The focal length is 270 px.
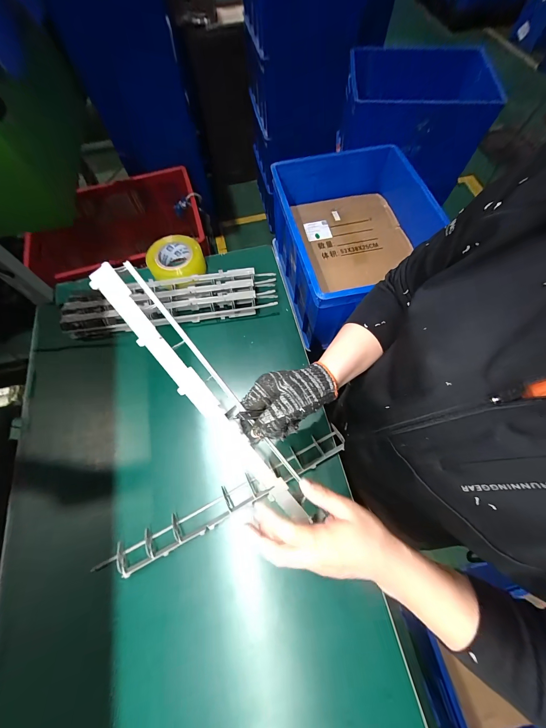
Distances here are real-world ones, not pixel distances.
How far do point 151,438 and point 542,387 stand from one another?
538 millimetres

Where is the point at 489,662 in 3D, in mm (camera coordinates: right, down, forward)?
(186, 257, 230)

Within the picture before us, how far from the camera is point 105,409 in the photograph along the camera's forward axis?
533 millimetres

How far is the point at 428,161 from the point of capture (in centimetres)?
107.4

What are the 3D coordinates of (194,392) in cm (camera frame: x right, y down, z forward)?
(-7.8, 2.9, 26.7)

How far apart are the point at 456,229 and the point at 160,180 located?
1416 mm

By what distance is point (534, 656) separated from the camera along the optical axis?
22.3 cm

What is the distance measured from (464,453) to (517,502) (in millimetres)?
40

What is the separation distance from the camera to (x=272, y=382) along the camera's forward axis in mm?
305

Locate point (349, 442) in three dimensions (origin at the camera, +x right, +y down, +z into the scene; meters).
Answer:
(0.127, 0.129, 0.438)

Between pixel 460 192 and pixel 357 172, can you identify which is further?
pixel 460 192

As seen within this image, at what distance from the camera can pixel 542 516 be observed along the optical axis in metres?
0.171

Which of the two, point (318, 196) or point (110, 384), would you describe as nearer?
point (110, 384)

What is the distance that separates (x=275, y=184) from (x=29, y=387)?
2.667 feet

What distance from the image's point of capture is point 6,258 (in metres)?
0.547

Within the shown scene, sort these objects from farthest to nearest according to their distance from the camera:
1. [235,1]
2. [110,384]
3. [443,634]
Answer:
1. [235,1]
2. [110,384]
3. [443,634]

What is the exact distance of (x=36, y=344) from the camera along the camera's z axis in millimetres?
604

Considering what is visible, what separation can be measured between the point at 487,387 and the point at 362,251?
0.747 meters

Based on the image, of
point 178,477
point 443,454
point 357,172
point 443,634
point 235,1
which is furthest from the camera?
point 235,1

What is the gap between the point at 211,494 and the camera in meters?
0.480

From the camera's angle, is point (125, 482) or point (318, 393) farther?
point (125, 482)

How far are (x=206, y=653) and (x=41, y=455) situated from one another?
0.439 m

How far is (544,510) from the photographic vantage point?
6.71 inches
